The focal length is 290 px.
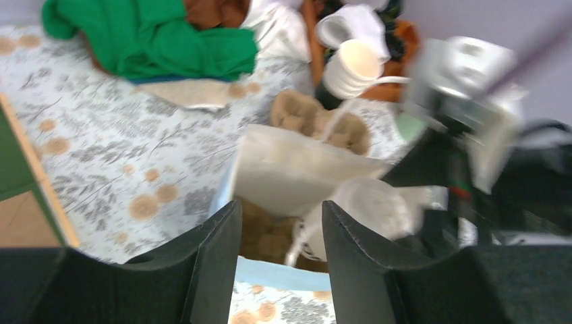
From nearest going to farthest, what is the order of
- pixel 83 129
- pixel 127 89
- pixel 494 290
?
pixel 494 290 → pixel 83 129 → pixel 127 89

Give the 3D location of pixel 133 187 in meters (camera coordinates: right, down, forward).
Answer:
(-0.245, 0.035, 0.459)

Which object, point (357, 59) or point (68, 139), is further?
point (357, 59)

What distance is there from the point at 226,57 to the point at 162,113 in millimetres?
154

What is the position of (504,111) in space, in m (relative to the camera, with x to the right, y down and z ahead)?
(0.101, -0.025, 0.133)

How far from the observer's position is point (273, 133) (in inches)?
11.62

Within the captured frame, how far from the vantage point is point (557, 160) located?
0.530ft

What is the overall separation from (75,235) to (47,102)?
0.224 meters

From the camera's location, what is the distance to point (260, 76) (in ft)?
2.080

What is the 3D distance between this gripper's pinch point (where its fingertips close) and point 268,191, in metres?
0.245

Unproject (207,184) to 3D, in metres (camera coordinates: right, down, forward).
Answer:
(-0.139, 0.034, 0.503)

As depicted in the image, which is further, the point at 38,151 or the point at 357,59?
the point at 357,59

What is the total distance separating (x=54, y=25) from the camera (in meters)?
0.462

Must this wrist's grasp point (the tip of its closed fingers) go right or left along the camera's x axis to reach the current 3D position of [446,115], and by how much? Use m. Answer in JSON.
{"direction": "right", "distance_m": 0.082}

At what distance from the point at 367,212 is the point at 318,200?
110 mm

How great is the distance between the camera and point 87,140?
1.510ft

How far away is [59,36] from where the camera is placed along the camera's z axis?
0.481 m

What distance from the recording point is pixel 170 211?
1.525 ft

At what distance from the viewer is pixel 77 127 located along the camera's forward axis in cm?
46.2

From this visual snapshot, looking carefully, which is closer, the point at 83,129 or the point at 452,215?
the point at 452,215

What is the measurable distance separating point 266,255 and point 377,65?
15.32 inches

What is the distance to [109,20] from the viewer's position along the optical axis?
17.43 inches

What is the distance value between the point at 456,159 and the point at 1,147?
0.552 m

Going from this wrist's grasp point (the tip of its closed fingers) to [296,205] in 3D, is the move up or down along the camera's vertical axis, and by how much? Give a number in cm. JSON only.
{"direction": "down", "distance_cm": 4.0}

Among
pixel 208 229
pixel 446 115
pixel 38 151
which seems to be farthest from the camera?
pixel 38 151

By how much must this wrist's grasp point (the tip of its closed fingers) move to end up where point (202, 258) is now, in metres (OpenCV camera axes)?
(-0.021, 0.006, -0.072)

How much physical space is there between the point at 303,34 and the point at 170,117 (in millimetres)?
371
